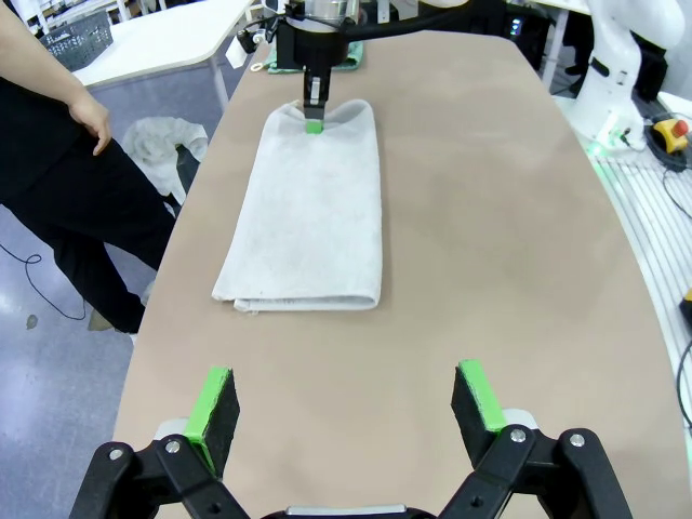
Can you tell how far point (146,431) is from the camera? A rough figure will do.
Looks like 32 cm.
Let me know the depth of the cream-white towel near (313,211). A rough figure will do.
Roughly 47 cm.
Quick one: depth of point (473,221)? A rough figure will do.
That's 45 cm.
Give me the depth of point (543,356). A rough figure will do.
Approximately 35 cm.
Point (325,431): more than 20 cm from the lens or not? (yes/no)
yes
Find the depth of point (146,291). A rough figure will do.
I'd say 148 cm.
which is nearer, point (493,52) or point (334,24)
Going with point (334,24).
